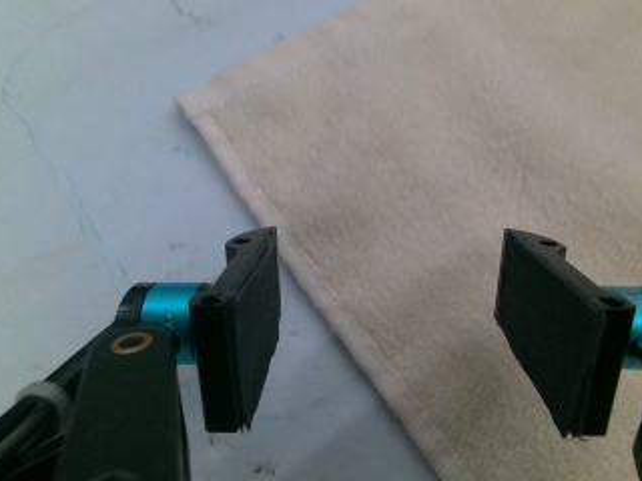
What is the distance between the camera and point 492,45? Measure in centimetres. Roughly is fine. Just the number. 16
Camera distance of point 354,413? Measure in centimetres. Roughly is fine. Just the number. 11
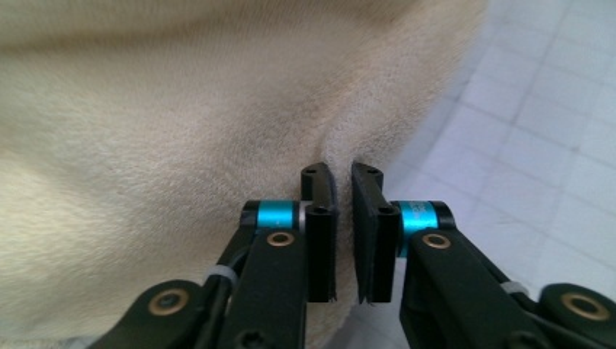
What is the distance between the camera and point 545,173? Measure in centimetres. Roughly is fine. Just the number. 12
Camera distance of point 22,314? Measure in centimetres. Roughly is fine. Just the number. 10
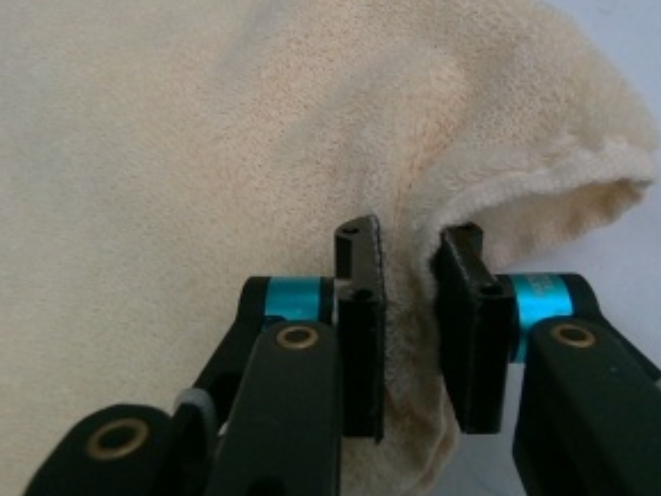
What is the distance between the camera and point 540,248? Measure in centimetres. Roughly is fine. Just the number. 9
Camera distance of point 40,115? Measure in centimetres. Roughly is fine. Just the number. 15
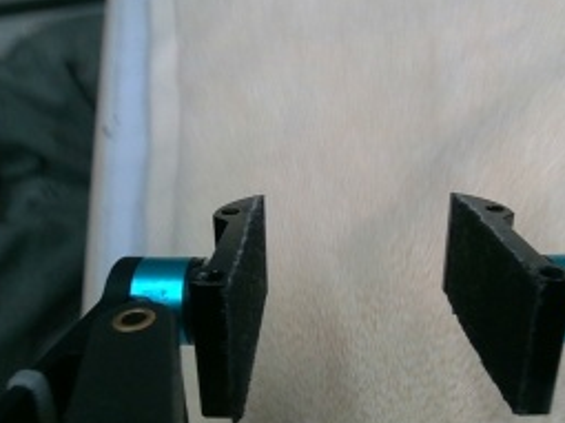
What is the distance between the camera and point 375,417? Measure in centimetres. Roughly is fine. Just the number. 14
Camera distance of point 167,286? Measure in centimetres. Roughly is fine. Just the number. 8
